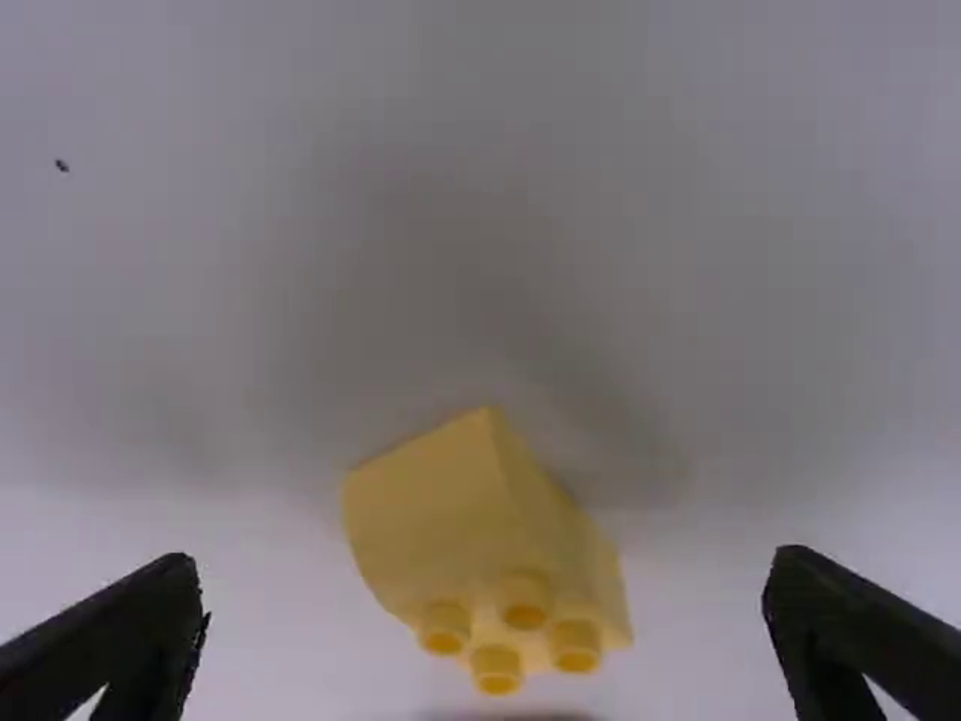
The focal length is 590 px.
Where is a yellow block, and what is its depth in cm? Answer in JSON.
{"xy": [472, 547], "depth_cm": 9.1}
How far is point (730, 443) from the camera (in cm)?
10.0
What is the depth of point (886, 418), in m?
0.096
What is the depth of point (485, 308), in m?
0.087
